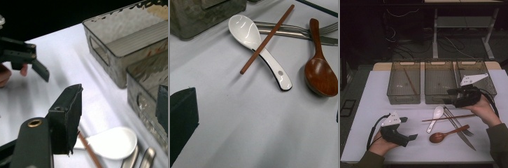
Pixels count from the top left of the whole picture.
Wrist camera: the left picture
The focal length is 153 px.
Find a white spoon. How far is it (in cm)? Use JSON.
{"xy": [112, 142], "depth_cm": 20.8}
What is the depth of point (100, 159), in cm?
20.6
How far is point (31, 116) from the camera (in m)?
0.271
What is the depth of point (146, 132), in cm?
22.4
